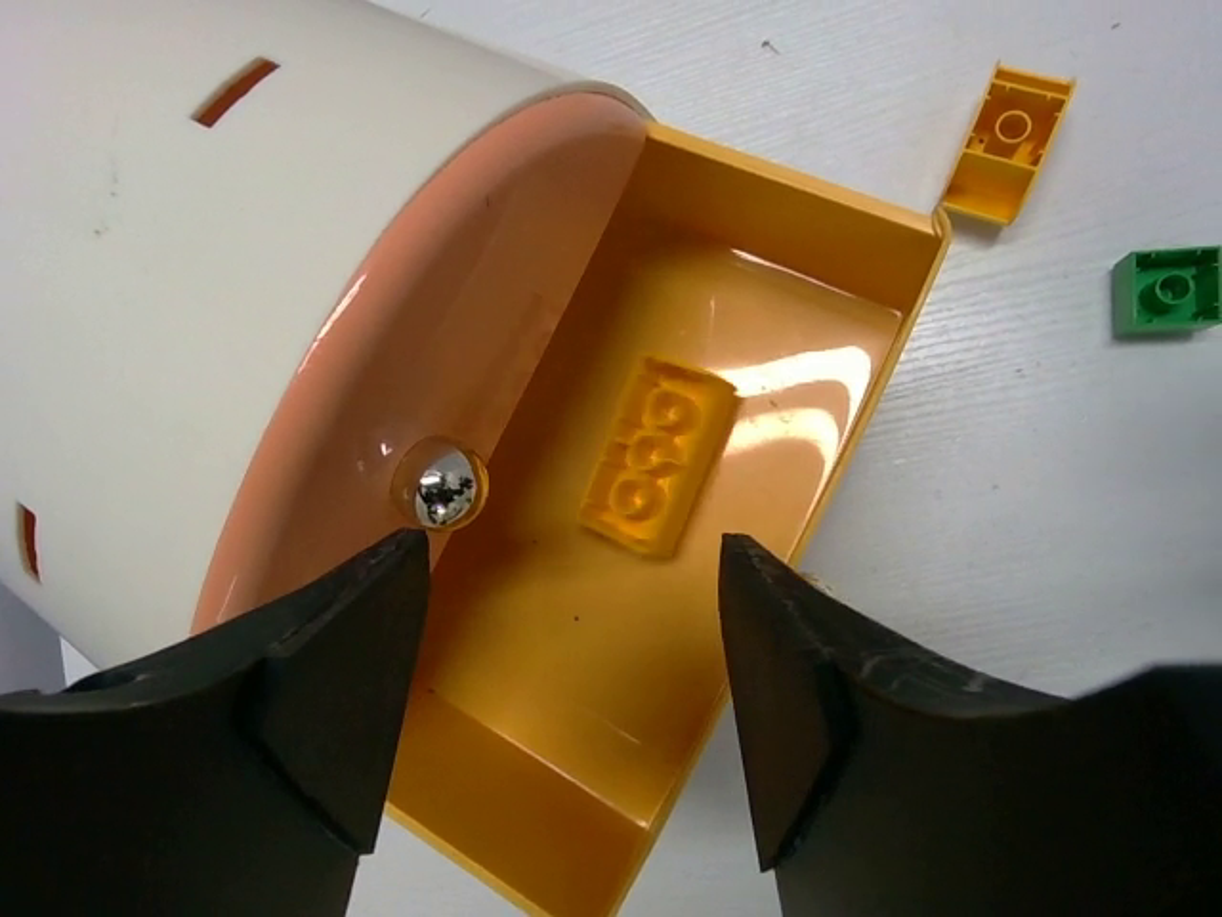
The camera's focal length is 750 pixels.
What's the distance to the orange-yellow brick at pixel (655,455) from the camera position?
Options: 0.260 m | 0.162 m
0.260 m
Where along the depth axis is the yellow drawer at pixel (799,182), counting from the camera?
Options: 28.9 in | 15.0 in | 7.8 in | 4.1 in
7.8 in
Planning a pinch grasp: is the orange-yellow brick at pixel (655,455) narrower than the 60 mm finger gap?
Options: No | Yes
Yes
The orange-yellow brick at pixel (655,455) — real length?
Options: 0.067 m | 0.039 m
0.067 m
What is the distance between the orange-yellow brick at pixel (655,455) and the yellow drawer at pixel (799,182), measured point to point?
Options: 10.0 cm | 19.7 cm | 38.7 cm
10.0 cm
